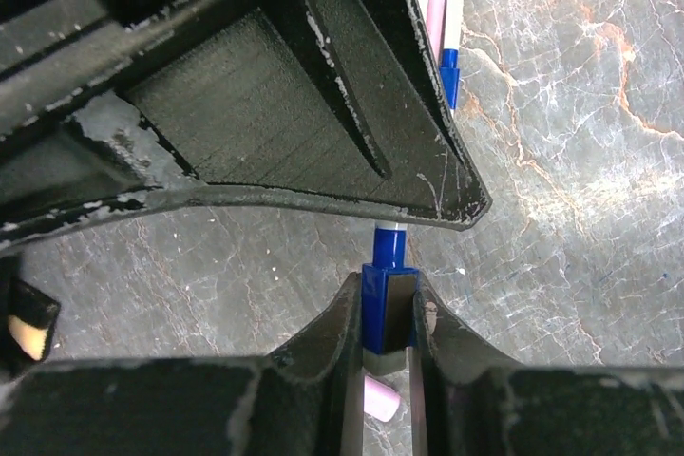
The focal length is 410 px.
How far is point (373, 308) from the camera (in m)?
0.111
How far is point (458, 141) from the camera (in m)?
0.110
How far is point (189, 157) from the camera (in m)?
0.070
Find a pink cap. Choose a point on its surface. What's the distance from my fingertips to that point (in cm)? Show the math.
Where the fingertips would meet: at (388, 280), depth ≈ 14.9 cm
Pink cap: at (383, 399), depth ≈ 28.8 cm
Ahead = object depth - fingertip depth = 28.8 - 14.9 = 13.9 cm
Right of the fingertips ≈ -0.6 cm
Down from the fingertips ≈ 10.1 cm
Distance = sqrt(ahead^2 + right^2 + down^2) = sqrt(13.9^2 + (-0.6)^2 + 10.1^2) = 17.2 cm
